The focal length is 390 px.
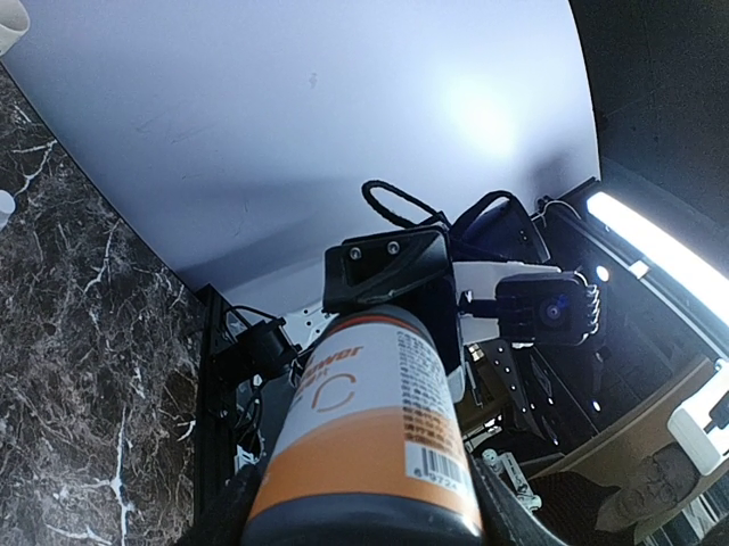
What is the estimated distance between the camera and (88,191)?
507 millimetres

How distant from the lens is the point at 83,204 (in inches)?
18.99

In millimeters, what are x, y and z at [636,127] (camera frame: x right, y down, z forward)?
(2087, -1089, 2236)

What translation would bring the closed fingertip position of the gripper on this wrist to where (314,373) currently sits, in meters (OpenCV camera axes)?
(-0.013, -0.027, 0.013)

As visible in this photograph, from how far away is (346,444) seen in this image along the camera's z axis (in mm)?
72

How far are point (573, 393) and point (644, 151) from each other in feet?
10.718

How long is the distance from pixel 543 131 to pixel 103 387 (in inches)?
35.36

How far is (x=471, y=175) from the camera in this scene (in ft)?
2.509

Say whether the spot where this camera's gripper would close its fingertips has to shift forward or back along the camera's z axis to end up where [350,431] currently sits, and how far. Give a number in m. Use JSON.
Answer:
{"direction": "back", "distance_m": 0.017}

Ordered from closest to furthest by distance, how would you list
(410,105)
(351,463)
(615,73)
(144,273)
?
(351,463) < (144,273) < (410,105) < (615,73)

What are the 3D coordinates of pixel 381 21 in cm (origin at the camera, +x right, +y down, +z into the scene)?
(4.4, -42.5, 55.9)

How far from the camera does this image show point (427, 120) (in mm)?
679

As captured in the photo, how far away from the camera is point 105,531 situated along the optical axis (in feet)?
0.836

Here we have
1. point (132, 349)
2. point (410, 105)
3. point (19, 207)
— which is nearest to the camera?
point (19, 207)

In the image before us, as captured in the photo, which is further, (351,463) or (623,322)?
(623,322)

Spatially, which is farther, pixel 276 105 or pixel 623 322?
pixel 623 322

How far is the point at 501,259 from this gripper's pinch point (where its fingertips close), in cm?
20.6

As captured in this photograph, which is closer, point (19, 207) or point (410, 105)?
point (19, 207)

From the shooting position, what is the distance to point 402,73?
24.40 inches

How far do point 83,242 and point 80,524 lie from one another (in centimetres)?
36.5

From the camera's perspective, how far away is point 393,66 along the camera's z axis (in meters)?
0.610

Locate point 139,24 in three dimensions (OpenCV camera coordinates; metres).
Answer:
(-0.343, -0.399, 0.469)

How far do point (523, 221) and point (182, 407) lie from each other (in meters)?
0.473

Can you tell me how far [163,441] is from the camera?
40.6 cm

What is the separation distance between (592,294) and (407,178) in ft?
1.968

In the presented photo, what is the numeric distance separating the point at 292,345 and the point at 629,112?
9.567 feet

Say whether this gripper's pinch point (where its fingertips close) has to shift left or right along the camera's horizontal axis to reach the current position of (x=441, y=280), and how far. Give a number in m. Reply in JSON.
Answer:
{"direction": "right", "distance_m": 0.043}
